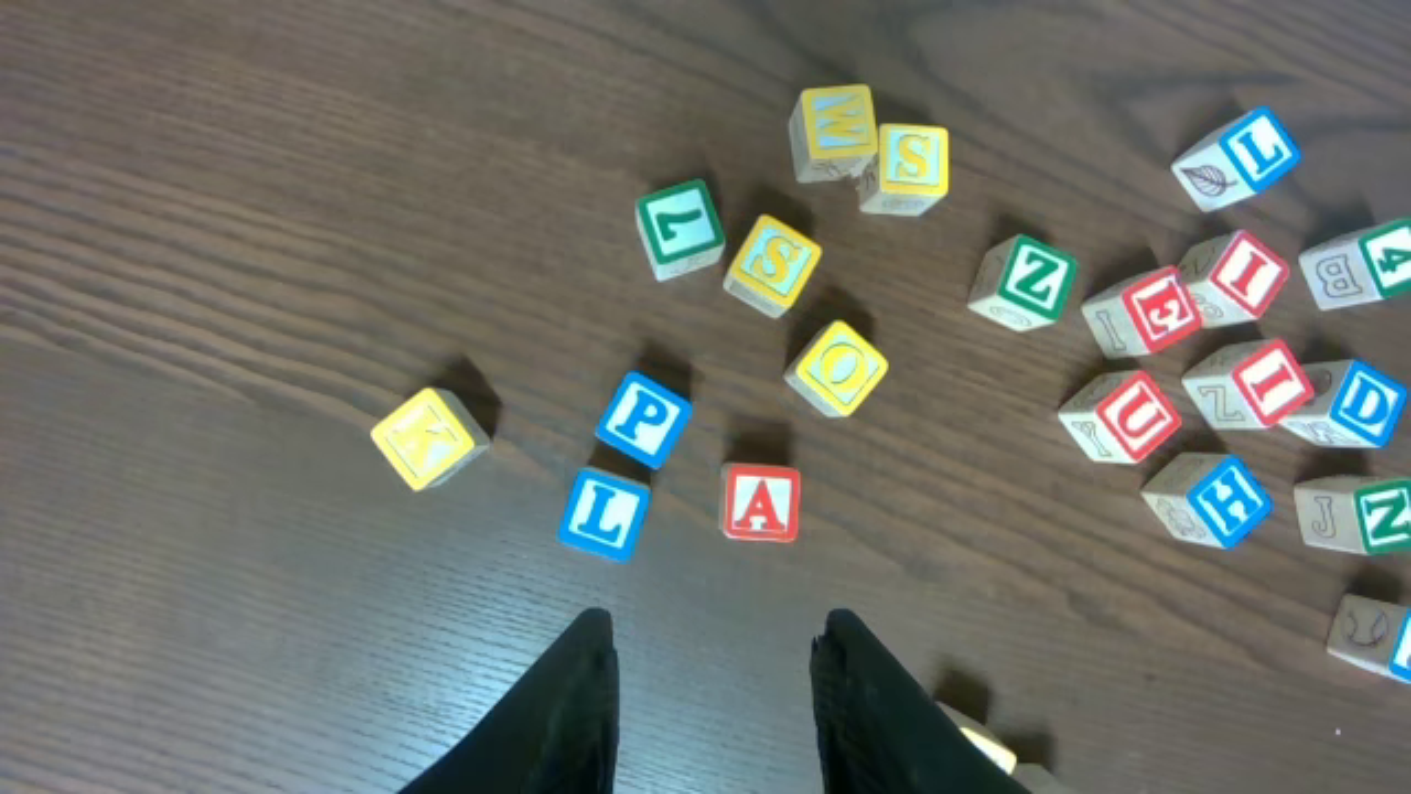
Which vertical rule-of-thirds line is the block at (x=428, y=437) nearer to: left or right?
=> left
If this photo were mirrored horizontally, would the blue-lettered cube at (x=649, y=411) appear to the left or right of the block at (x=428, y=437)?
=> left
